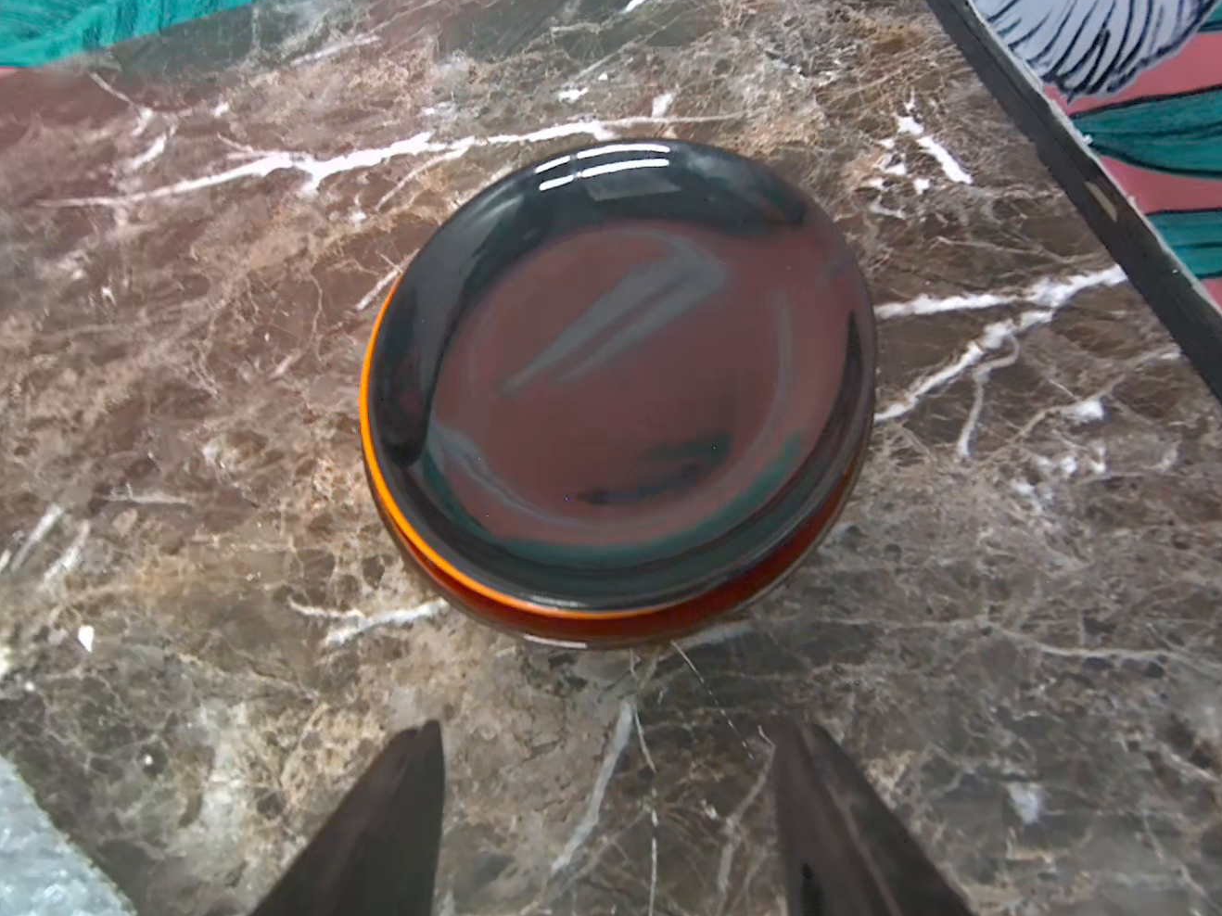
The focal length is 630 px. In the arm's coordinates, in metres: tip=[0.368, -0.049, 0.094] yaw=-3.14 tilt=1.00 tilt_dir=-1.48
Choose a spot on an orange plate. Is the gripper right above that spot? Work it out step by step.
Orange plate: at (392, 498)
Where the gripper would land: (640, 778)
Error right in the image ≈ -0.065 m
Error up in the image ≈ 0.062 m
Image right, in the arm's axes = (cos(yaw), sin(yaw)) = (cos(-3.14), sin(-3.14)) = (-1.000, -0.002)
Image up, in the arm's axes = (-sin(yaw), cos(yaw)) = (0.002, -1.000)
Move = error right × image right + error up × image up = -0.065 × (-1.000, -0.002) + 0.062 × (0.002, -1.000) = (0.065, -0.062) m
Goal = tip + move = (0.368, -0.049) + (0.065, -0.062) = (0.433, -0.111) m
Length of the move = √(0.065² + (-0.062)²) = 0.090 m
Lined up (within 0.02 m)? 0.090 ≥ 0.02, so no
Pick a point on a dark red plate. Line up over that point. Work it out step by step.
Dark red plate: at (536, 625)
Where the gripper would land: (640, 778)
Error right in the image ≈ -0.024 m
Error up in the image ≈ 0.031 m
Image right, in the arm's axes = (cos(yaw), sin(yaw)) = (cos(-3.14), sin(-3.14)) = (-1.000, -0.002)
Image up, in the arm's axes = (-sin(yaw), cos(yaw)) = (0.002, -1.000)
Move = error right × image right + error up × image up = -0.024 × (-1.000, -0.002) + 0.031 × (0.002, -1.000) = (0.024, -0.031) m
Goal = tip + move = (0.368, -0.049) + (0.024, -0.031) = (0.392, -0.080) m
Length of the move = √(0.024² + (-0.031)²) = 0.039 m
Lined up already (within 0.02 m)? 0.039 ≥ 0.02, so no
